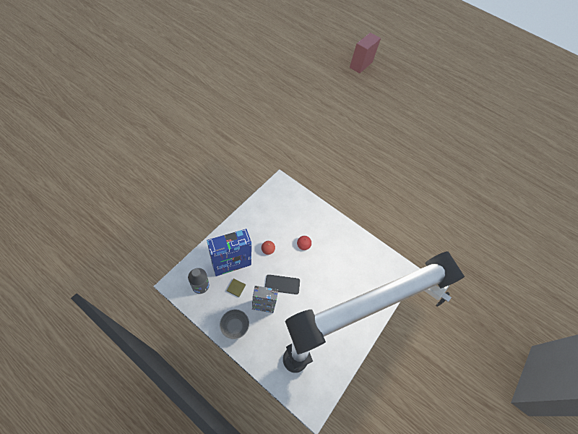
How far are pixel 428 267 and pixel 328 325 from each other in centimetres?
32.9

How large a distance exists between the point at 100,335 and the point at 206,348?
58.8 centimetres

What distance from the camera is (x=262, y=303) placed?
4.190 feet

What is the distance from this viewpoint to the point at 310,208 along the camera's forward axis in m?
1.636

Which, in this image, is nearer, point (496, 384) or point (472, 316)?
point (496, 384)

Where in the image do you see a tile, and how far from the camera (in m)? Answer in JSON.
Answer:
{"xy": [236, 287], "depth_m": 1.399}

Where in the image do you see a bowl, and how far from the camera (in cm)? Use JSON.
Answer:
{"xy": [234, 324], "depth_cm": 133.1}

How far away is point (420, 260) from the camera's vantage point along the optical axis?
2374 millimetres

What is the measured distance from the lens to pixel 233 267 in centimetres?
141.1

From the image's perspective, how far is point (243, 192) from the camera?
250.0cm

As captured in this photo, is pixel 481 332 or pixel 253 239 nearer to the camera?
pixel 253 239

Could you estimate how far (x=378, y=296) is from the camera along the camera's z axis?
2.751 feet

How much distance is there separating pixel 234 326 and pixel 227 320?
35 mm

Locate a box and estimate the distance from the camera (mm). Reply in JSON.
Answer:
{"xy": [264, 299], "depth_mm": 1228}

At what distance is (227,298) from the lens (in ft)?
4.534

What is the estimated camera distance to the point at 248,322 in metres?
1.308

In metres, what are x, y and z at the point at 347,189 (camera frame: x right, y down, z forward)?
(0.440, -0.205, 2.611)

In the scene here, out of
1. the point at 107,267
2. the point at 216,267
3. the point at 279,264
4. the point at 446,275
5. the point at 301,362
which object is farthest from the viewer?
the point at 107,267

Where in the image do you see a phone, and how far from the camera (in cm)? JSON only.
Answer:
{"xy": [283, 283], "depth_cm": 142.8}

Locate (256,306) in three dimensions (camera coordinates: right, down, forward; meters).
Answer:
(-0.126, 0.342, 1.322)

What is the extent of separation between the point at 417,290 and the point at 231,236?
0.680 m
